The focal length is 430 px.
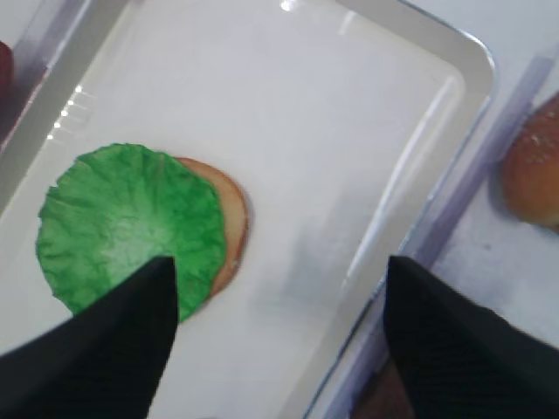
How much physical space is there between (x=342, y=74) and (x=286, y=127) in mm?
50

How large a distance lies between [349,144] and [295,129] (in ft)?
0.121

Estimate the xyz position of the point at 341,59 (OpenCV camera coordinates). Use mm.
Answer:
(39, -89, 279)

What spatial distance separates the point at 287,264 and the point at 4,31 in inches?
9.33

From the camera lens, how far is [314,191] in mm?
280

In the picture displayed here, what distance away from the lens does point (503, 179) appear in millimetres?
250

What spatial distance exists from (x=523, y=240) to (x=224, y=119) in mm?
211

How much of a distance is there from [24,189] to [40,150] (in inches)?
1.09

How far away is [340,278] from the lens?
0.282 m

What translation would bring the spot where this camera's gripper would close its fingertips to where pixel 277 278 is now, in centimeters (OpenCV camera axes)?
(-0.3, 2.9, 16.0)

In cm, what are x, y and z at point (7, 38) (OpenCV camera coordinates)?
(-17.7, -10.1, 27.6)

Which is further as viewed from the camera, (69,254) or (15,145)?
(15,145)

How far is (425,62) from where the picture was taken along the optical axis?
0.279m

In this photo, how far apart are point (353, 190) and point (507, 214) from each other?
0.332 ft

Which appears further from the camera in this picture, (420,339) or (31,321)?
(31,321)

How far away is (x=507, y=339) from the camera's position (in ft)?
0.251

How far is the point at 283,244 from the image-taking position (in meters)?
0.282

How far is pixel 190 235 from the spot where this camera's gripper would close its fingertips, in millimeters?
132

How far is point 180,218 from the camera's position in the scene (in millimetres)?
244

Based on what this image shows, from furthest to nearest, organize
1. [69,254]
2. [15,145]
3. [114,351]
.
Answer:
1. [15,145]
2. [69,254]
3. [114,351]

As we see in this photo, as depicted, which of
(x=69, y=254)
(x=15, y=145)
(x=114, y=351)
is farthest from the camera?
(x=15, y=145)

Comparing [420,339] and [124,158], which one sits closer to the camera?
[420,339]

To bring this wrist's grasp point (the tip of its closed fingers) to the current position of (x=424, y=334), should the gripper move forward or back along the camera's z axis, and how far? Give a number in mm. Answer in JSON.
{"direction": "back", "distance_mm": 28}

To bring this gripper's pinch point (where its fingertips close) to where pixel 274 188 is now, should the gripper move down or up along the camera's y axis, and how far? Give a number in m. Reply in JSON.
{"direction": "up", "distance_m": 0.030}

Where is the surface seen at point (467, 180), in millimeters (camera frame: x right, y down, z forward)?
(121, -10, 279)

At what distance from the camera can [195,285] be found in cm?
24.5

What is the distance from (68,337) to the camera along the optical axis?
0.254 ft
